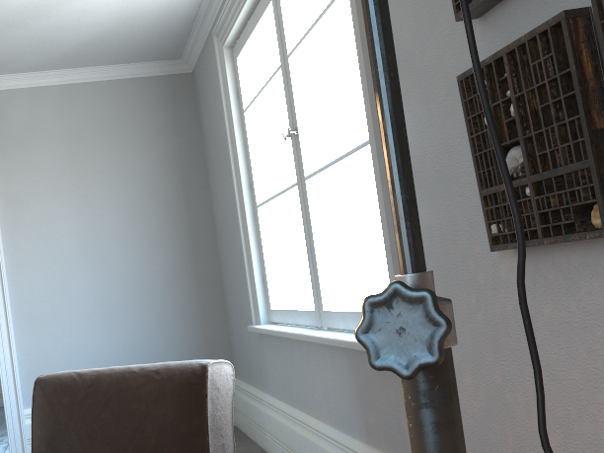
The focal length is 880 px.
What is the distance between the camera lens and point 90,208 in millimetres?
6300

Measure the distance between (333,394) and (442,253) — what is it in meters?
1.49

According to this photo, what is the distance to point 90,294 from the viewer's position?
246 inches

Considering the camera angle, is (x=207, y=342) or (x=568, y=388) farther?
(x=207, y=342)

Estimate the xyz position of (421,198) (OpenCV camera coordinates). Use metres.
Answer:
(0.34, -0.08, 2.56)

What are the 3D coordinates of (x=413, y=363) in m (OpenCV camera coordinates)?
(0.06, 0.08, 0.49)

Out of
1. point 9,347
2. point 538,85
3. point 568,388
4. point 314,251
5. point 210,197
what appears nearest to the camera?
point 538,85

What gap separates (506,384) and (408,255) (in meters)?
1.75

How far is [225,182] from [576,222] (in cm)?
420

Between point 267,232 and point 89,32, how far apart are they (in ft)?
5.72

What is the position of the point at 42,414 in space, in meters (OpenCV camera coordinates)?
(-0.94, 0.68, 3.11)

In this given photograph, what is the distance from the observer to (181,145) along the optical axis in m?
6.50

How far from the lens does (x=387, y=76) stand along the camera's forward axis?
1.74 feet

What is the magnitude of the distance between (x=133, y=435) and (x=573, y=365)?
1584 mm

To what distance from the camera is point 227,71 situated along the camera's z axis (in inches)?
204

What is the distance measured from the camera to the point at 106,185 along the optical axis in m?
6.34

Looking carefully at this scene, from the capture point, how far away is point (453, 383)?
0.52 meters

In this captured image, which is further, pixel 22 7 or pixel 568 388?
pixel 22 7

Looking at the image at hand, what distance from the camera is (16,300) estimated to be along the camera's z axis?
20.1ft

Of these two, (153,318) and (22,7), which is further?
(153,318)

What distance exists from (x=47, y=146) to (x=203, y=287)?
1.53m

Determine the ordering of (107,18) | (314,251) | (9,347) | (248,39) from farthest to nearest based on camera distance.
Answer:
(9,347) → (107,18) → (248,39) → (314,251)

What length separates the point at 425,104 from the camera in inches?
96.5
